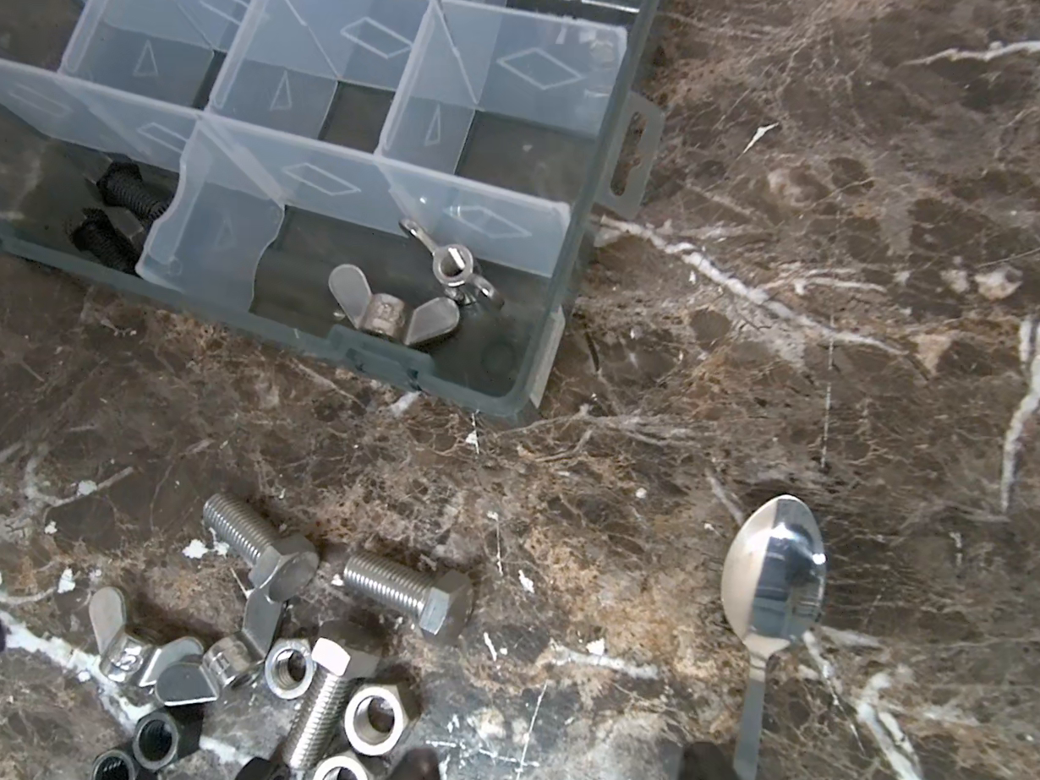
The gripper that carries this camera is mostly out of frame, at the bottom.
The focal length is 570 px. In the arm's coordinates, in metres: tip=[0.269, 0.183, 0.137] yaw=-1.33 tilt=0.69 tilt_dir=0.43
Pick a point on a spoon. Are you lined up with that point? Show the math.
Spoon: pixel (778, 581)
Going straight down, the gripper lands at: (606, 663)
Offset right in the image ~ 0.061 m
Offset up in the image ~ 0.029 m
Image right, in the arm's axes = (cos(yaw), sin(yaw)) = (cos(-1.33), sin(-1.33)) = (0.238, -0.971)
Image up, in the arm's axes = (-sin(yaw), cos(yaw)) = (0.971, 0.238)
Move = offset right * image right + offset up * image up = 0.061 * (0.238, -0.971) + 0.029 * (0.971, 0.238) = (0.043, -0.052) m
Goal = tip + move = (0.269, 0.183) + (0.043, -0.052) = (0.312, 0.131) m
Length of the move = sqrt(0.043**2 + (-0.052)**2) = 0.067 m
Lined up (within 0.02 m)? 0.067 >= 0.02, so no
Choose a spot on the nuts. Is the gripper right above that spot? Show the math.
Nuts: pixel (374, 717)
Going straight down, the gripper lands at: (606, 663)
Offset right in the image ~ -0.093 m
Offset up in the image ~ -0.019 m
Image right, in the arm's axes = (cos(yaw), sin(yaw)) = (cos(-1.33), sin(-1.33)) = (0.238, -0.971)
Image up, in the arm's axes = (-sin(yaw), cos(yaw)) = (0.971, 0.238)
Move = offset right * image right + offset up * image up = -0.093 * (0.238, -0.971) + (-0.019) * (0.971, 0.238) = (-0.041, 0.086) m
Goal = tip + move = (0.269, 0.183) + (-0.041, 0.086) = (0.228, 0.269) m
Length of the move = sqrt((-0.041)**2 + 0.086**2) = 0.095 m
Lined up (within 0.02 m)? 0.095 >= 0.02, so no
